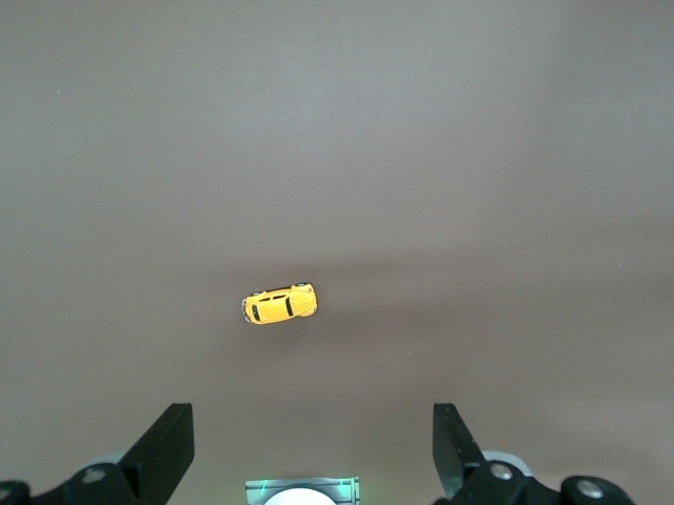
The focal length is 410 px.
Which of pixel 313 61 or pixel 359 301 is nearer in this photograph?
pixel 313 61

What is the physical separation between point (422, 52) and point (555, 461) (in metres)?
0.70

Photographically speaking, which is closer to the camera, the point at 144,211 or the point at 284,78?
the point at 284,78

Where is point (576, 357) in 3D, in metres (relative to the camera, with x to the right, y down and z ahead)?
(0.384, 0.163, 0.658)

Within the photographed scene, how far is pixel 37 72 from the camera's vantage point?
54.4cm

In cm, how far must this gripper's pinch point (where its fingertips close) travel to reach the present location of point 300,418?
55.4

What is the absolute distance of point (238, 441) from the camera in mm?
684

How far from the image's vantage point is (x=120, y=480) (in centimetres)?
10.5

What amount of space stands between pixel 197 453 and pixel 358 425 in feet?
0.91

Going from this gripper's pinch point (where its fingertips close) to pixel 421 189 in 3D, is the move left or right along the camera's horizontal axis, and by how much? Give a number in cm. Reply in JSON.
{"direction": "right", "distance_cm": 12.8}

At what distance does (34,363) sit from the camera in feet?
2.11

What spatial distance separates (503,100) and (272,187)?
34.6 cm

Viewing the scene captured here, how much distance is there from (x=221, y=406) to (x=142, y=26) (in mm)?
570

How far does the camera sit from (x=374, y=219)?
23.60 inches

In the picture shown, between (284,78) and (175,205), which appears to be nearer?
(284,78)

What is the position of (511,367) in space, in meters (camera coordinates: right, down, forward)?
(0.278, 0.180, 0.660)

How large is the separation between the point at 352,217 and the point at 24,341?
1.797 feet

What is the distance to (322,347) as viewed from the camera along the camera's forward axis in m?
0.65

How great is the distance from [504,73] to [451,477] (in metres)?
0.56

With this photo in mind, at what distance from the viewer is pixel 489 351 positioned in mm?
653

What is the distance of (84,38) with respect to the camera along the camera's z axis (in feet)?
1.76

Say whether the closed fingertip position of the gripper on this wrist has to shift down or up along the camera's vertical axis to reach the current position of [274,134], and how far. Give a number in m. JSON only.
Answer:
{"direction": "up", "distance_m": 0.234}

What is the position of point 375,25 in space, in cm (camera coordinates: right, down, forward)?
(4.7, -30.7, 53.7)

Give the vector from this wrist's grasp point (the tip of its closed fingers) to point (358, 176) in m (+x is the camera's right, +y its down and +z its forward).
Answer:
(0.036, -0.178, 0.420)

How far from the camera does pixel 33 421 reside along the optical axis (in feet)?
2.19
